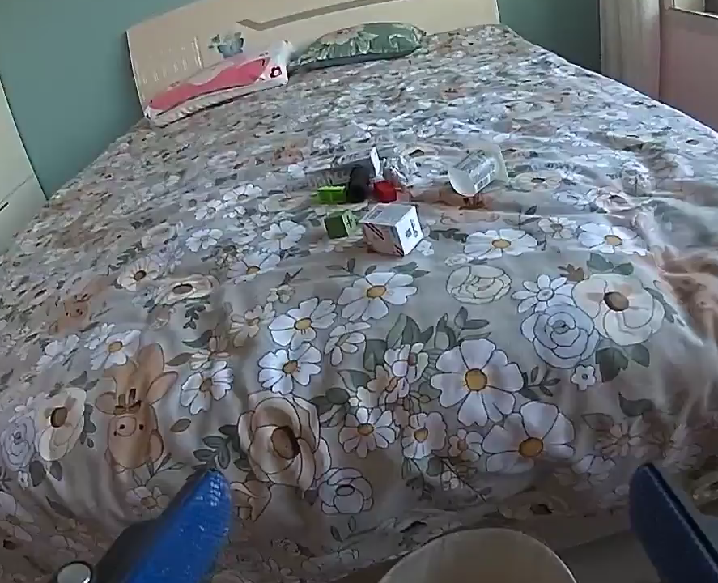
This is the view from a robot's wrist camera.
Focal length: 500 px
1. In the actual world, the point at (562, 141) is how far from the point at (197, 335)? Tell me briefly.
651 millimetres
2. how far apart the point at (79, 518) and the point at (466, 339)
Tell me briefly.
Estimated: 454 millimetres.
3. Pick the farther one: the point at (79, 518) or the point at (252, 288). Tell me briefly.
My answer is the point at (252, 288).
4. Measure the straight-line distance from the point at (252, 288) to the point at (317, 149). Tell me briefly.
About 510 millimetres.
